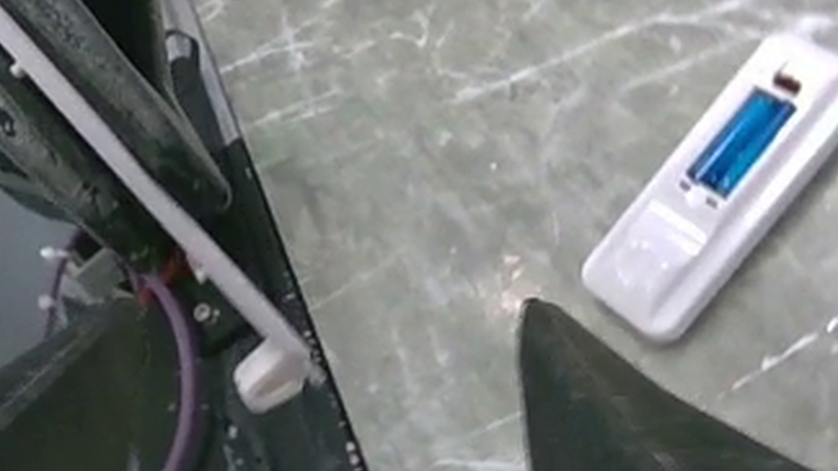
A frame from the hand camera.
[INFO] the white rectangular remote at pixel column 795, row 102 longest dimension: 12.9 cm
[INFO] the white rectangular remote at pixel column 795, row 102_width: 4.8 cm
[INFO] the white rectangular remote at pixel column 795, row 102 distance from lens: 39.1 cm
